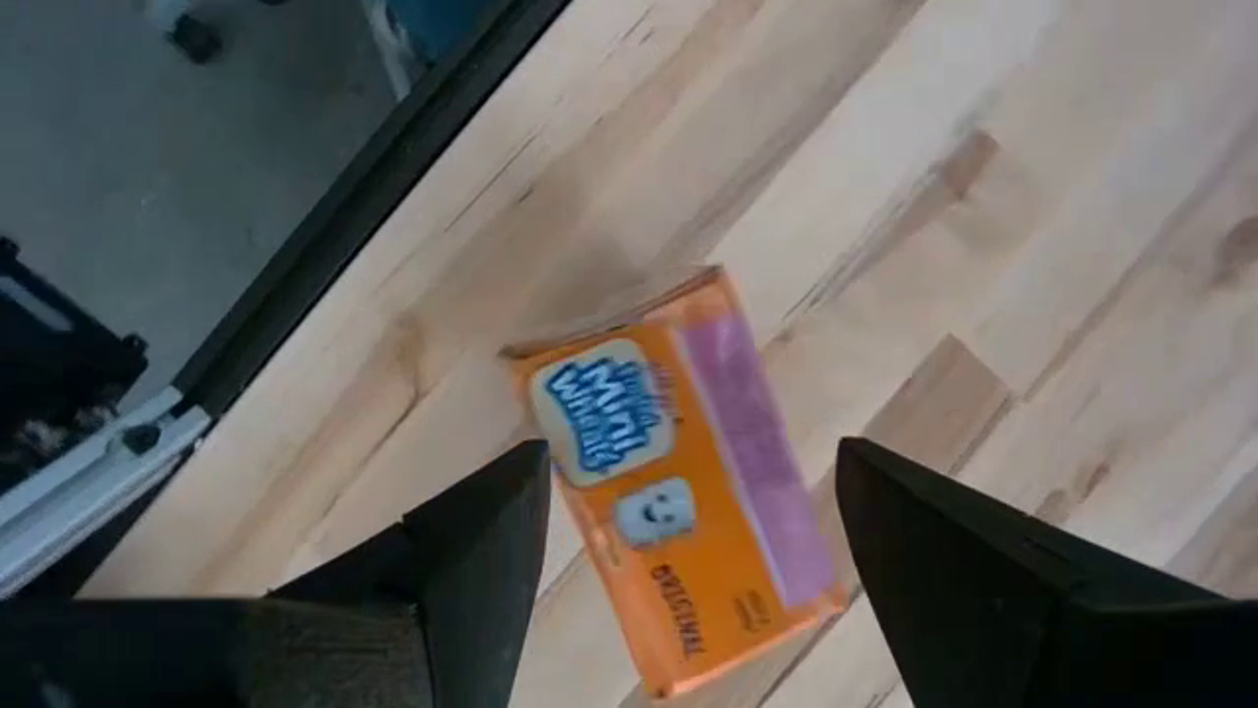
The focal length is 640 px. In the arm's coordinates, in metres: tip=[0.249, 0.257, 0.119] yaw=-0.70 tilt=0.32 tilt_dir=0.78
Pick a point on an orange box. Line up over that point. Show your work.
Orange box: at (643, 390)
Spot straight below the gripper: (699, 458)
Error right in the picture ≈ -0.010 m
Error up in the picture ≈ 0.012 m
Picture right, in the arm's axes = (cos(yaw), sin(yaw)) = (cos(-0.70), sin(-0.70)) = (0.765, -0.644)
Picture up, in the arm's axes = (-sin(yaw), cos(yaw)) = (0.644, 0.765)
Move = error right * picture right + error up * picture up = -0.010 * (0.765, -0.644) + 0.012 * (0.644, 0.765) = (0.000, 0.016) m
Goal = tip + move = (0.249, 0.257) + (0.000, 0.016) = (0.249, 0.273) m
Length of the move = sqrt(0.000^2 + 0.016^2) = 0.016 m
Lined up to begin with (within 0.02 m)? 0.016 < 0.02, so yes
